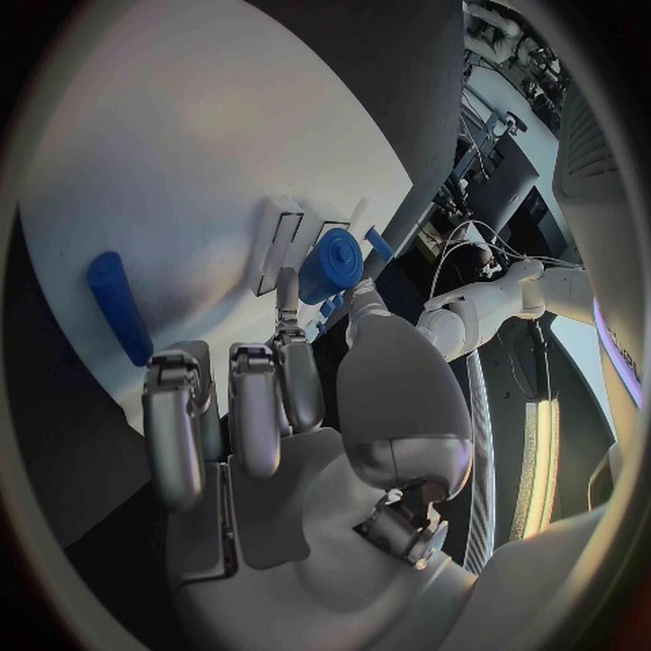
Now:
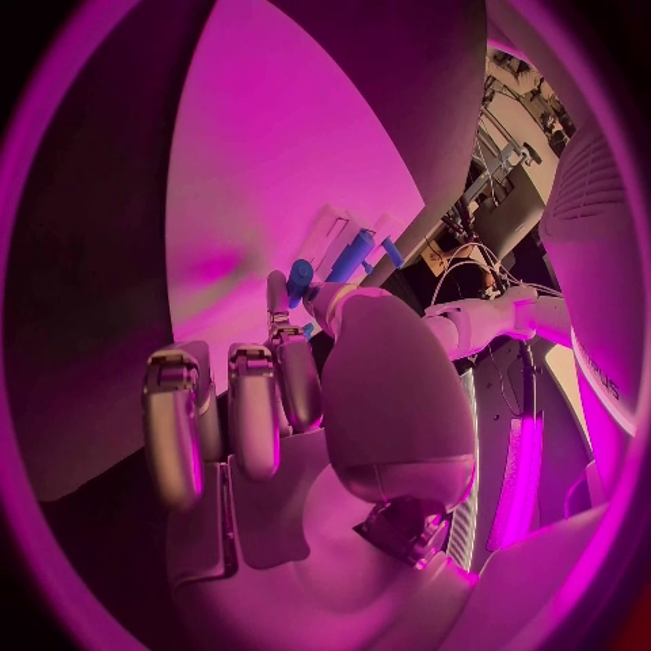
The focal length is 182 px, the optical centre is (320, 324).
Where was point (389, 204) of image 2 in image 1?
[367, 186]
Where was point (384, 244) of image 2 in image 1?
[369, 236]
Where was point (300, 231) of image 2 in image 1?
[238, 242]
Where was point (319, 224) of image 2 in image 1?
[263, 227]
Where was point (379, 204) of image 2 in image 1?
[352, 187]
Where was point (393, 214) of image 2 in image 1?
[376, 200]
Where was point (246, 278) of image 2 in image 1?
[180, 317]
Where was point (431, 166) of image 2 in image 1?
[415, 135]
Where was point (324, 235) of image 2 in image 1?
[271, 240]
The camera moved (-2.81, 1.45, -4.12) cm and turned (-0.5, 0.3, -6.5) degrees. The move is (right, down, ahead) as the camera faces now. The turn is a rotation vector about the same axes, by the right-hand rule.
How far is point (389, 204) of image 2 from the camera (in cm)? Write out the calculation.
In image 1: (367, 186)
Lens distortion: too large to triangulate
Estimated depth ~ 19.8 cm
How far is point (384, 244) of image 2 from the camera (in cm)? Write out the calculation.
In image 1: (369, 236)
Lens distortion: too large to triangulate
Estimated depth ~ 26.8 cm
